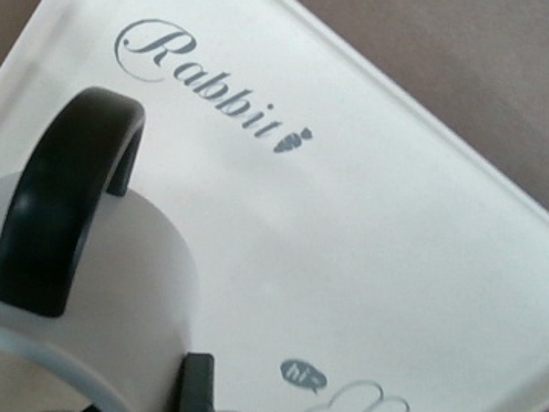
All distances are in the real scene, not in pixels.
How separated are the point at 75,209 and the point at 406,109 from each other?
0.17 meters

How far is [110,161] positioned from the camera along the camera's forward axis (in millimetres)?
110

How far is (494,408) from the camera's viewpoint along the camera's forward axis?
0.33 m

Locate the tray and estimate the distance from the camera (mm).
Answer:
(448, 225), 276 mm

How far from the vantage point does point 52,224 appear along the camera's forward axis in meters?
0.10

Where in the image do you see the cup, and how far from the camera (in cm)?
(6, 377), 18.5 cm

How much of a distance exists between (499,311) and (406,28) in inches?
5.88

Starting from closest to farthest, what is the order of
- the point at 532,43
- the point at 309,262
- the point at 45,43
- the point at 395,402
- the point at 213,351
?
the point at 45,43 → the point at 532,43 → the point at 309,262 → the point at 213,351 → the point at 395,402

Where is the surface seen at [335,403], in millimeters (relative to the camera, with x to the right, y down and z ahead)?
(32, 105, 325)

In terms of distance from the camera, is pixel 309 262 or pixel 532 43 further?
pixel 309 262

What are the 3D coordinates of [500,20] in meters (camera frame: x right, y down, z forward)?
(0.087, -0.072, 0.237)

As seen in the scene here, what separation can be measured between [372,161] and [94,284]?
15.9cm

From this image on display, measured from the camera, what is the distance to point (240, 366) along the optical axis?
12.10 inches

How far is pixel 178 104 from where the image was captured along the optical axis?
0.779 ft

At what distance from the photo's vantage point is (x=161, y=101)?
0.24 meters

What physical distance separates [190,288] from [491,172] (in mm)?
154

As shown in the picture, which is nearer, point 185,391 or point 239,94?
point 185,391

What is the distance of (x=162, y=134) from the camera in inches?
9.56

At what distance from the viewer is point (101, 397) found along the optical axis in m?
0.11
